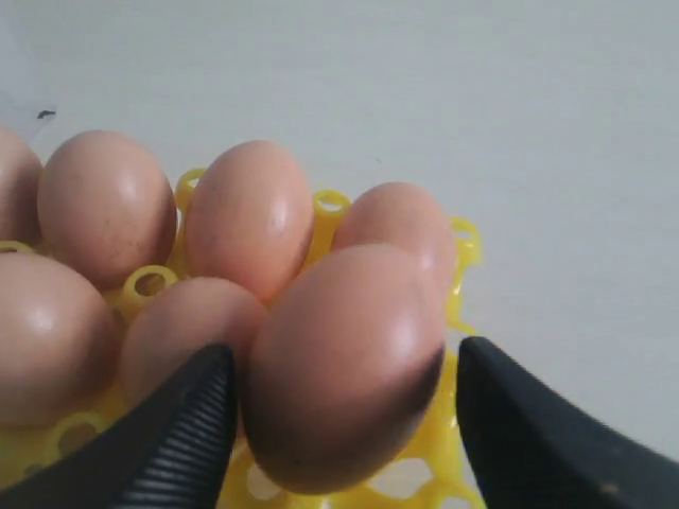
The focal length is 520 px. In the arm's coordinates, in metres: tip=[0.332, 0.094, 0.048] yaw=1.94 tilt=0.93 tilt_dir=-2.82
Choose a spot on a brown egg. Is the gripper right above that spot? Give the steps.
Brown egg: at (347, 352)
Where the gripper would land: (344, 379)
Gap right in the picture ≈ -0.001 m
Gap up in the picture ≈ -0.002 m
Picture right, in the arm's axes = (cos(yaw), sin(yaw)) = (cos(1.94), sin(1.94)) = (-0.361, 0.933)
Picture up, in the arm's axes = (-sin(yaw), cos(yaw)) = (-0.933, -0.361)
Move = gap right * picture right + gap up * picture up = -0.001 * (-0.361, 0.933) + (-0.002) * (-0.933, -0.361) = (0.002, 0.000) m
Target = tip + move = (0.332, 0.094) + (0.002, 0.000) = (0.334, 0.094) m
Length of the move = sqrt(0.002^2 + 0.000^2) = 0.002 m
Lined up (within 0.02 m)? 0.002 < 0.02, so yes
